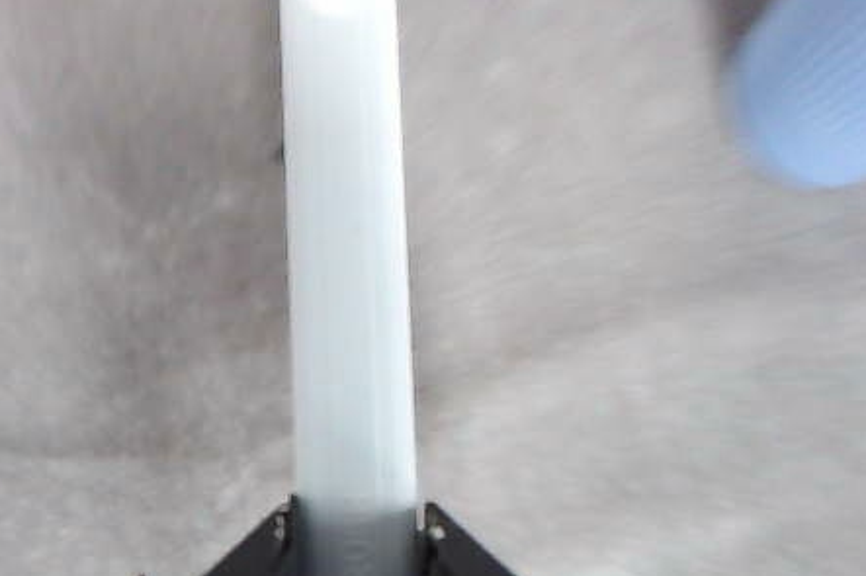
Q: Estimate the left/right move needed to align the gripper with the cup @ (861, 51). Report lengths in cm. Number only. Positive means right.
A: 11.9
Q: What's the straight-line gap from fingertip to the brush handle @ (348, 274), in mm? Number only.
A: 40
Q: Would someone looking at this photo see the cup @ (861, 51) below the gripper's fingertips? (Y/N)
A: N
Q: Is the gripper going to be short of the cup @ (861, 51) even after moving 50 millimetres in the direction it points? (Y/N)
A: Y
